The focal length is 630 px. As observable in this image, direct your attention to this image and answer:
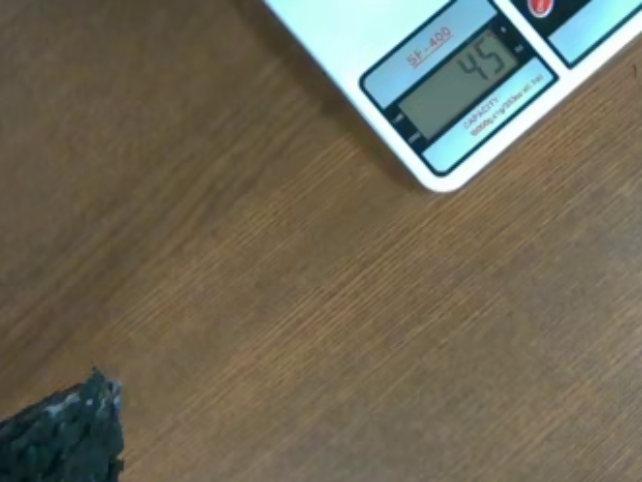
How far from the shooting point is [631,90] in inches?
10.30

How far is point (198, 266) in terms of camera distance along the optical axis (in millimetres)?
298

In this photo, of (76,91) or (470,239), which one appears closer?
(470,239)

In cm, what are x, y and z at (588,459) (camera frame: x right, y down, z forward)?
(11.4, 9.3, 25.8)

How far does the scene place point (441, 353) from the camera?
27.3 cm

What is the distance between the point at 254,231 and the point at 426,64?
107 mm

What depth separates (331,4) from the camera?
26.8 cm

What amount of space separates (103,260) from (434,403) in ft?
0.538

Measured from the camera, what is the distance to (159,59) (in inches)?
12.16

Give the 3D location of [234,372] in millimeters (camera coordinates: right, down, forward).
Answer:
(-37, 58, 292)

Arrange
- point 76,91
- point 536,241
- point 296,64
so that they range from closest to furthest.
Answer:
point 536,241
point 296,64
point 76,91

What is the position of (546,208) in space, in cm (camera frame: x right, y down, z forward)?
(10.0, -1.4, 26.7)

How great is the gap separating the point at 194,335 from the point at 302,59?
13.6 cm

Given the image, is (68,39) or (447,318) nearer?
(447,318)

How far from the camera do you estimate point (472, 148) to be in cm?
26.0

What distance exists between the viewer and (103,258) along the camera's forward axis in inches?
12.12

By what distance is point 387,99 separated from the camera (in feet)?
0.866

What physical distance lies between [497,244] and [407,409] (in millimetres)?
82

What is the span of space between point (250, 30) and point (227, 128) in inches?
1.91

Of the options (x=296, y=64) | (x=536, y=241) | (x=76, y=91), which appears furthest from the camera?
(x=76, y=91)

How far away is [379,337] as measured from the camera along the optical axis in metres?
0.279

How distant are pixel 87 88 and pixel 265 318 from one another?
0.140 m

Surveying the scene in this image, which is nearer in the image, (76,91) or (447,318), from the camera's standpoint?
(447,318)
